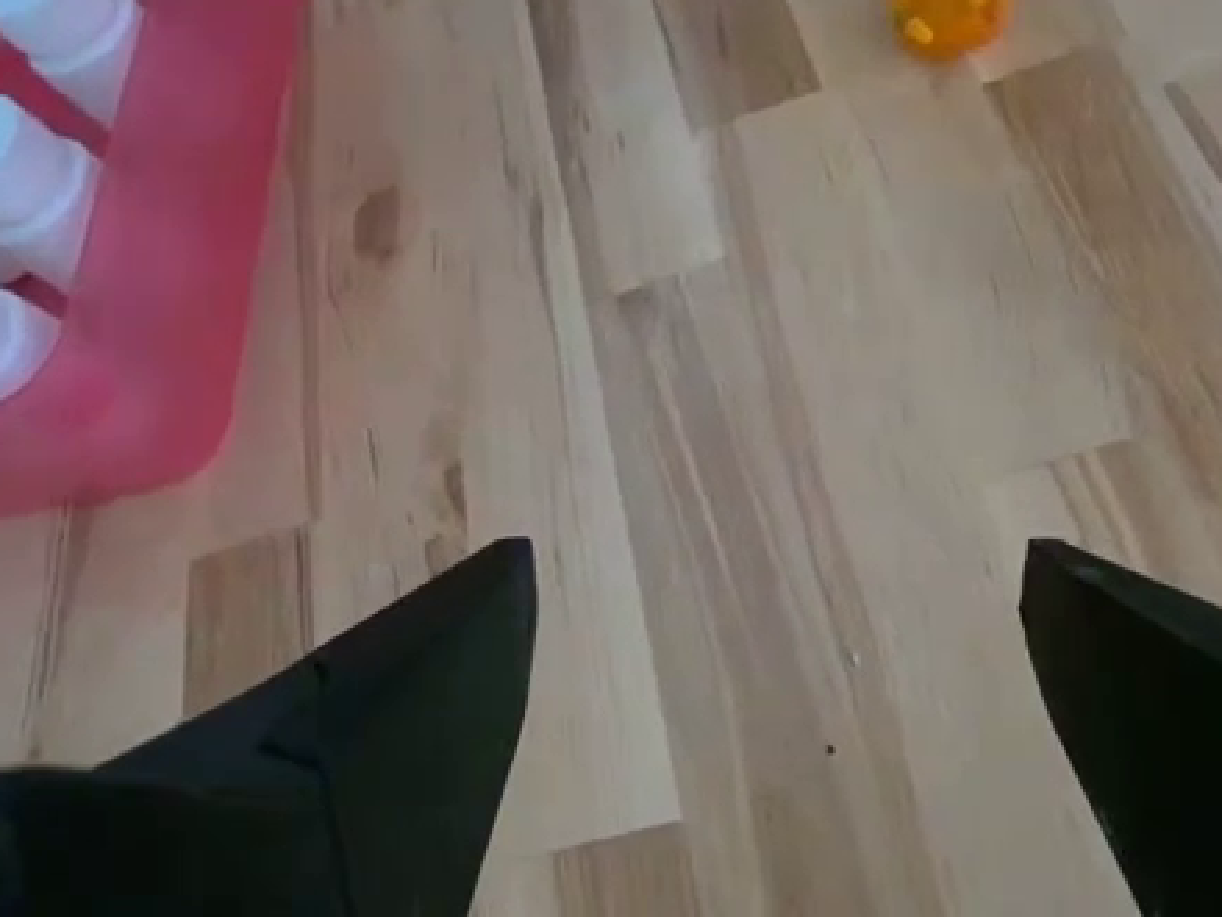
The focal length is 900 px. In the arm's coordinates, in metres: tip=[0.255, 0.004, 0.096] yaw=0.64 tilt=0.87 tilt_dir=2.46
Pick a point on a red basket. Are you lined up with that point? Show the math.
Red basket: pixel (115, 426)
Where the gripper would land if lowered vertically: (882, 714)
Error right in the image ≈ -0.196 m
Error up in the image ≈ 0.075 m
Image right, in the arm's axes = (cos(yaw), sin(yaw)) = (cos(0.64), sin(0.64)) = (0.802, 0.597)
Image up, in the arm's axes = (-sin(yaw), cos(yaw)) = (-0.597, 0.802)
Move = error right * image right + error up * image up = -0.196 * (0.802, 0.597) + 0.075 * (-0.597, 0.802) = (-0.202, -0.057) m
Goal = tip + move = (0.255, 0.004) + (-0.202, -0.057) = (0.053, -0.053) m
Length of the move = sqrt((-0.202)^2 + (-0.057)^2) = 0.210 m
Lined up (within 0.02 m)? 0.210 >= 0.02, so no
